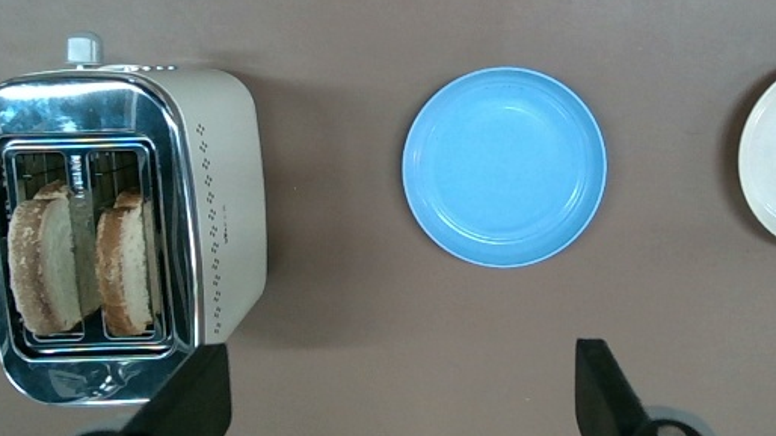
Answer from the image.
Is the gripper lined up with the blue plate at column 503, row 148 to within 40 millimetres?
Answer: no
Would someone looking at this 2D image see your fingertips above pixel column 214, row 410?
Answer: yes
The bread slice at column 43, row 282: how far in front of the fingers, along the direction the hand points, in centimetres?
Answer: 21
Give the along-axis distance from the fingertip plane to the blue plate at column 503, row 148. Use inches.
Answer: 16
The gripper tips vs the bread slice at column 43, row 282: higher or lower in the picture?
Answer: lower
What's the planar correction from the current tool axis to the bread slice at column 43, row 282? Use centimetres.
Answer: 25 to the left, 6 down
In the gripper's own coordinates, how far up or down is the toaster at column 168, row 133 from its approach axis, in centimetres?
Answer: 4 up
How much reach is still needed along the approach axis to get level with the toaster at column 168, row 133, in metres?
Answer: 0.25
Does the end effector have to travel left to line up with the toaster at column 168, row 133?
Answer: yes
